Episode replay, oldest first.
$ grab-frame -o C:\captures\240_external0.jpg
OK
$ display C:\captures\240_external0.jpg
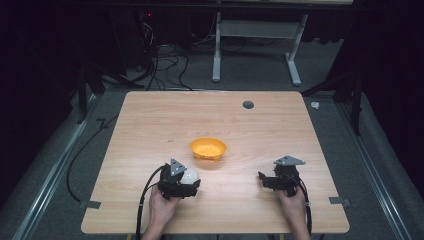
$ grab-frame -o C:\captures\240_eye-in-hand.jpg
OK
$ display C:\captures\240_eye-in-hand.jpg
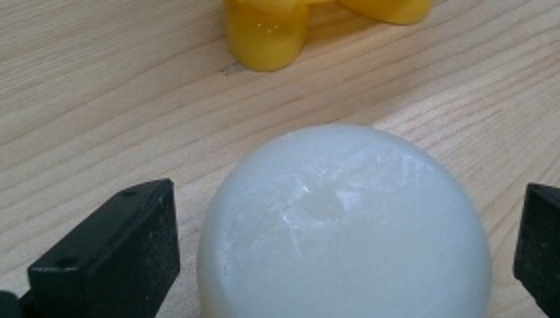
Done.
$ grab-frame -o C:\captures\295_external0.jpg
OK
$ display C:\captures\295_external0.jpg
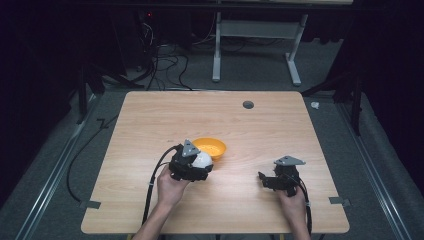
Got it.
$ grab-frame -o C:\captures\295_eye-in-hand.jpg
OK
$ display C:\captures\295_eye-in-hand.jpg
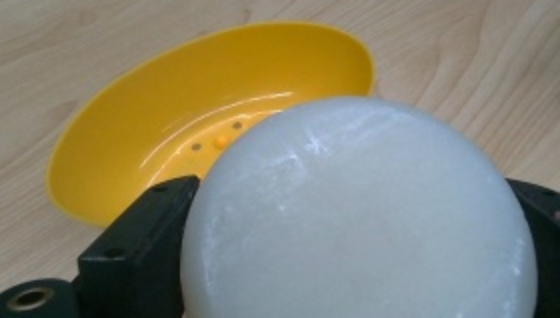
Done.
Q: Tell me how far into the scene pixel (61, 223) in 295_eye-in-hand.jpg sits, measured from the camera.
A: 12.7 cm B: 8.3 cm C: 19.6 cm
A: C
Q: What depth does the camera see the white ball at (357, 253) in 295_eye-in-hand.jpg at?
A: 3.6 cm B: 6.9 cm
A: B
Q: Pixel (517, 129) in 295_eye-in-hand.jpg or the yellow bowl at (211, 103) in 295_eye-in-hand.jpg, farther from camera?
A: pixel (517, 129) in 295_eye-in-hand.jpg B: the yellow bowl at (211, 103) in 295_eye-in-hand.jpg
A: A
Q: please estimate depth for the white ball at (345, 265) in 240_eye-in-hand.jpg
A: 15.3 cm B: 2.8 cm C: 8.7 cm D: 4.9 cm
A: C
